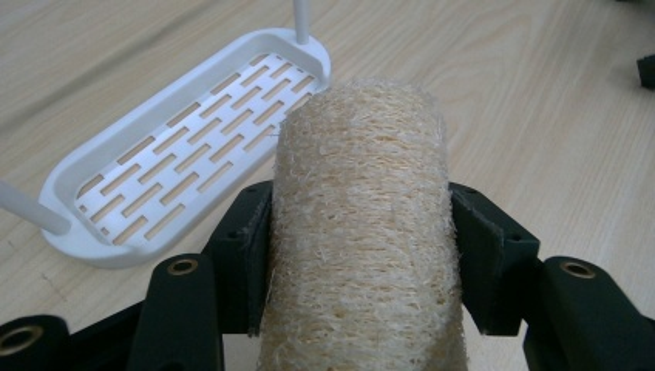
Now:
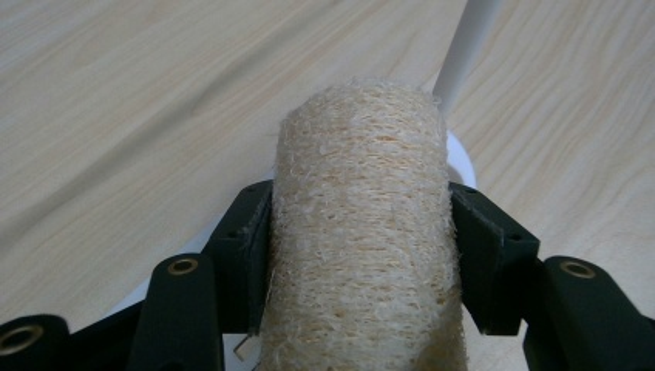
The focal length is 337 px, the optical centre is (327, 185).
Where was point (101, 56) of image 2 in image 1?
[80, 15]
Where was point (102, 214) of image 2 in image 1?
[84, 106]
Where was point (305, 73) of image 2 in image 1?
[229, 21]
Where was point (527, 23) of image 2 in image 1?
out of view
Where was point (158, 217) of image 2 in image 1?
[124, 106]
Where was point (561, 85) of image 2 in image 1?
[405, 23]
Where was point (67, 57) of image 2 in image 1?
[54, 16]
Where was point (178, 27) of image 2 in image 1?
out of view
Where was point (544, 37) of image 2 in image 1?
out of view
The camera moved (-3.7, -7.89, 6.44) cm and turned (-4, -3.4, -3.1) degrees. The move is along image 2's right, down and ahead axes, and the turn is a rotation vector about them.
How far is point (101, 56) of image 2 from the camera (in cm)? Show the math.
Same point in image 1: (80, 15)
Lens distortion: small
Corrected for the turn = (80, 15) rotated by (4, 3.4, 3.1) degrees = (111, -21)
Disparity in y = -21 - 56 = -77 px
Pixels from centre = -21 - 185 = -206 px
Depth = (focal length * move down - pixels from centre * move ahead) / disparity = (337 * (-7.89) - (-206) * 6.44) / (-77) = (-2658.93 - (-1326.64)) / (-77) = -1332.29 / (-77) = 17.3 cm
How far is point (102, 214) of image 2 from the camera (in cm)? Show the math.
Same point in image 1: (84, 106)
Lens distortion: small
Corrected for the turn = (84, 106) rotated by (4, 3.4, 3.1) degrees = (114, 72)
Disparity in y = 72 - 214 = -142 px
Pixels from centre = 72 - 185 = -113 px
Depth = (focal length * move down - pixels from centre * move ahead) / disparity = (337 * (-7.89) - (-113) * 6.44) / (-142) = (-2658.93 - (-727.72)) / (-142) = -1931.21 / (-142) = 13.6 cm
